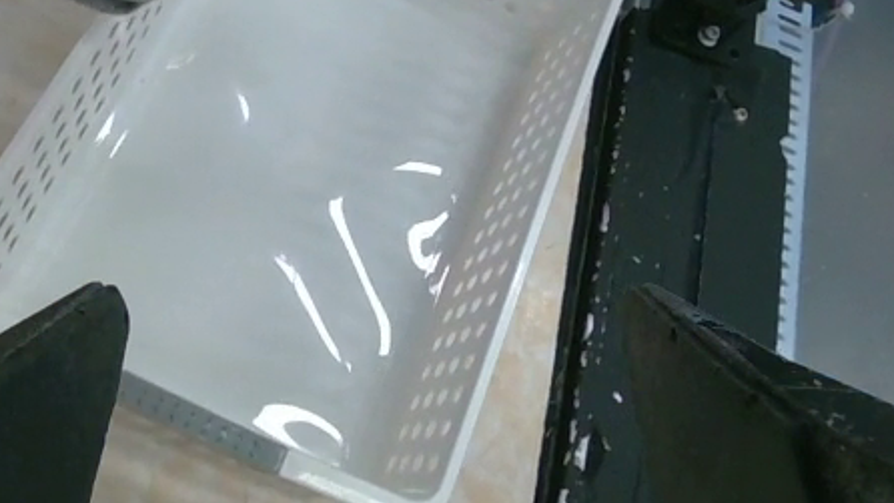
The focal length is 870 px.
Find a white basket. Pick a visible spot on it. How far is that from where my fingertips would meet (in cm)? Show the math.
Where the fingertips would meet: pixel (368, 311), depth ≈ 14.9 cm
White basket: pixel (281, 163), depth ≈ 44.3 cm
Ahead = object depth - fingertip depth = 44.3 - 14.9 = 29.4 cm
Right of the fingertips ≈ -4.4 cm
Down from the fingertips ≈ -3.7 cm
Straight-line distance = sqrt(ahead^2 + right^2 + down^2) = sqrt(29.4^2 + (-4.4)^2 + (-3.7)^2) = 30.0 cm
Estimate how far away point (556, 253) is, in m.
0.472
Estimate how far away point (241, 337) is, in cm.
41.0
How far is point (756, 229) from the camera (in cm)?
50.7
